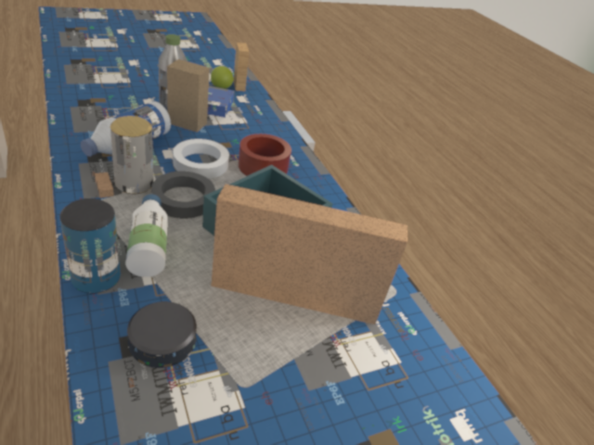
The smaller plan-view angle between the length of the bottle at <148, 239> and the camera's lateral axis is 81 deg.
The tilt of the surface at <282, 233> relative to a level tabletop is 90 deg.
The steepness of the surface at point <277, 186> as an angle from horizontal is 90 deg.
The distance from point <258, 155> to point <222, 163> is 7.1 cm.
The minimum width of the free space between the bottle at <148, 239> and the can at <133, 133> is 5.4 cm.
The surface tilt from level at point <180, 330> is 0 deg.
